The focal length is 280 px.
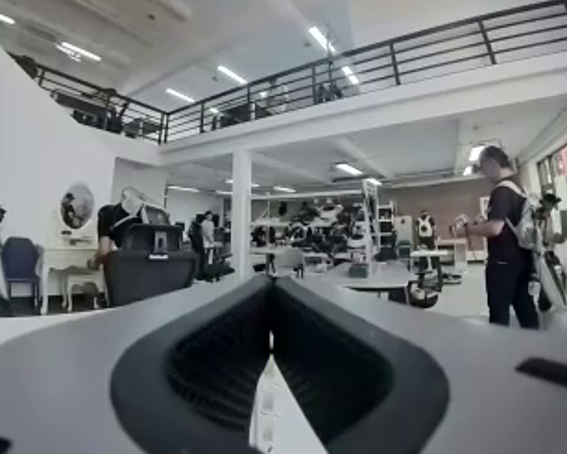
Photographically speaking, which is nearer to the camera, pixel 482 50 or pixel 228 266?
pixel 482 50

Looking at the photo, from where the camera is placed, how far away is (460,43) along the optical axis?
9.308 ft

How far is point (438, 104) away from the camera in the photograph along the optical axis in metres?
2.849

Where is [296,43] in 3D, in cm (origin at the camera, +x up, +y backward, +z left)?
(335.8, -438.6, -28.9)

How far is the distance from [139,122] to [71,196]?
261.2 centimetres

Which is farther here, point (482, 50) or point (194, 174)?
point (194, 174)

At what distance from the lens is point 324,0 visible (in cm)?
365.6

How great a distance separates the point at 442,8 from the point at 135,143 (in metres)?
5.847

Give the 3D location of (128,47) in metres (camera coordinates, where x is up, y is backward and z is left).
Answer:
(3.924, -4.857, 3.589)

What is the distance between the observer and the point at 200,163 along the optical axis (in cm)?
517.2

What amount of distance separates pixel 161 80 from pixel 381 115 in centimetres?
486.1

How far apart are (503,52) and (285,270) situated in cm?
416.6

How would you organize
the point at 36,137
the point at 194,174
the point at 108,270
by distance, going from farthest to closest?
the point at 194,174, the point at 36,137, the point at 108,270

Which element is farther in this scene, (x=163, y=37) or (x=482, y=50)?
(x=163, y=37)

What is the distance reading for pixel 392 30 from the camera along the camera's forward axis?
11.017 feet

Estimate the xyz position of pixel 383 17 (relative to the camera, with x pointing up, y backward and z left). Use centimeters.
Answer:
(312.9, -338.2, -164.4)

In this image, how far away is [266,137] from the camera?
13.278 feet

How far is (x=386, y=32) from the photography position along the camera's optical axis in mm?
3404

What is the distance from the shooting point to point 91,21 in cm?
396.3

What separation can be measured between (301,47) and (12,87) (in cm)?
469.8

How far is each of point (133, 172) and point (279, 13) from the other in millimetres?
4208

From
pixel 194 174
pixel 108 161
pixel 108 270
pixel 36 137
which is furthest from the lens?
pixel 194 174

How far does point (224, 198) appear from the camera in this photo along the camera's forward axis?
6347 millimetres
